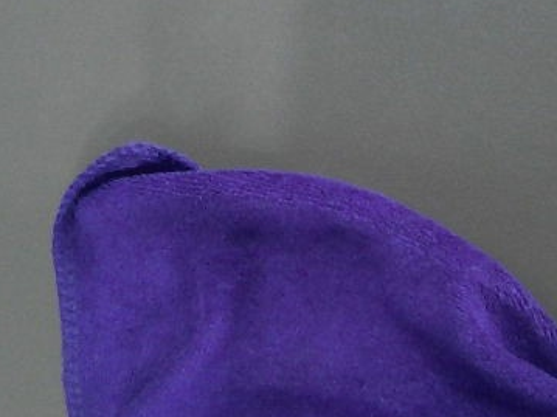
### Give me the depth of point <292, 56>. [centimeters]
about 19.7 cm

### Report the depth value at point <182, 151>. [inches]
about 8.3 in

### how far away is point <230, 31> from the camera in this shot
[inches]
about 7.9 in

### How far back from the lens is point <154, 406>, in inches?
about 8.1 in

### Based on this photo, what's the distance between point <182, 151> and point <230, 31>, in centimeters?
about 3.7 cm

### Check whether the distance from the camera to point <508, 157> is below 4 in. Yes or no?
no

